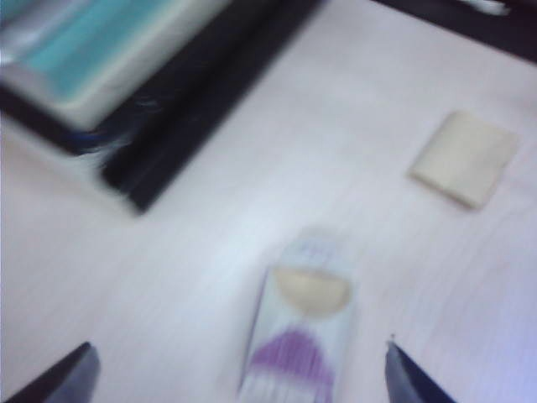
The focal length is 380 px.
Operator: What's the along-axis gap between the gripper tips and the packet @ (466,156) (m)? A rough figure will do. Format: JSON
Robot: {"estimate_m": 0.19}
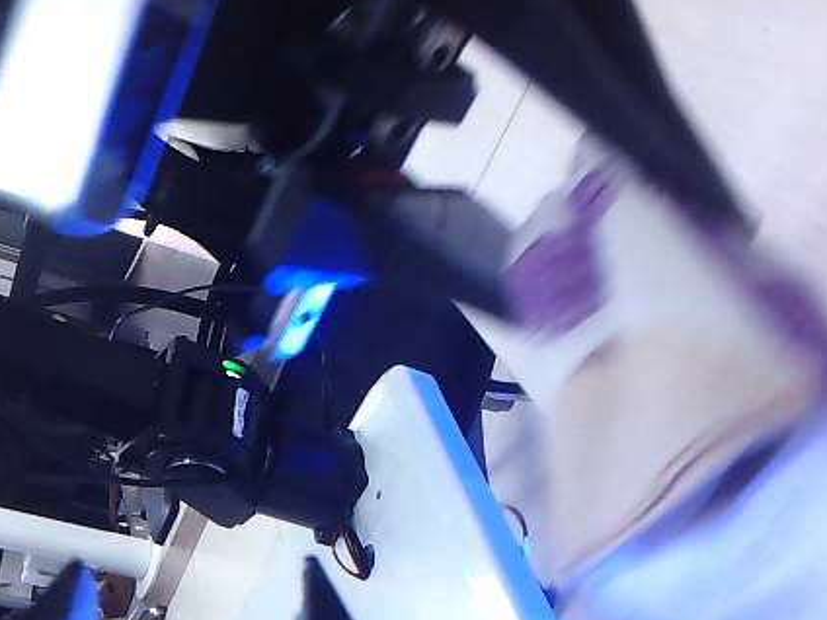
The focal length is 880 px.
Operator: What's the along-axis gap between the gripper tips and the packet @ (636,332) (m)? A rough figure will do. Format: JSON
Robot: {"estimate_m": 0.05}
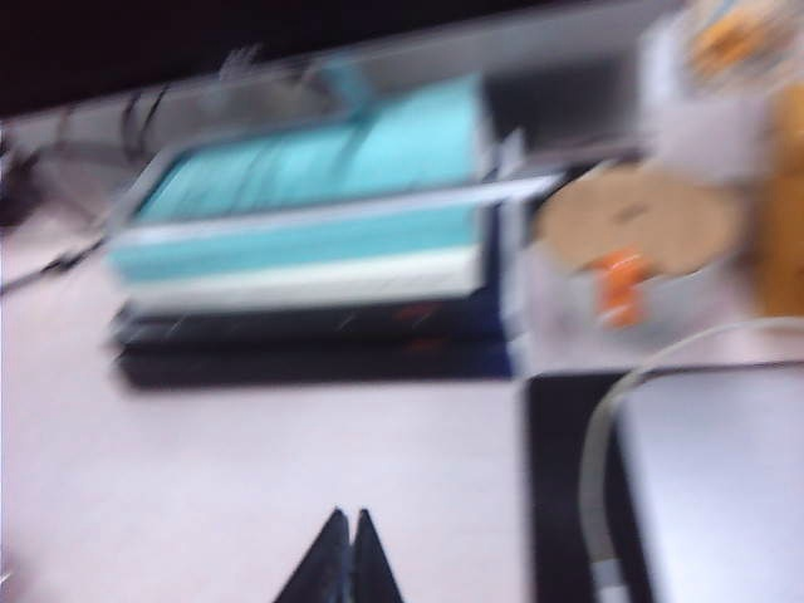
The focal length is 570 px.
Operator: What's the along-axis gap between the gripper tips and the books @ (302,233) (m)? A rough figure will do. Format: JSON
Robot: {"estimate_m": 0.27}
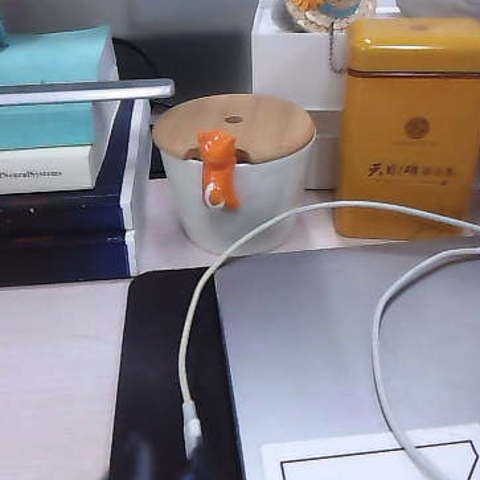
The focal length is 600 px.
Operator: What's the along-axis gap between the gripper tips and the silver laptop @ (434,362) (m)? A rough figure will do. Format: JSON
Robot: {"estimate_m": 0.15}
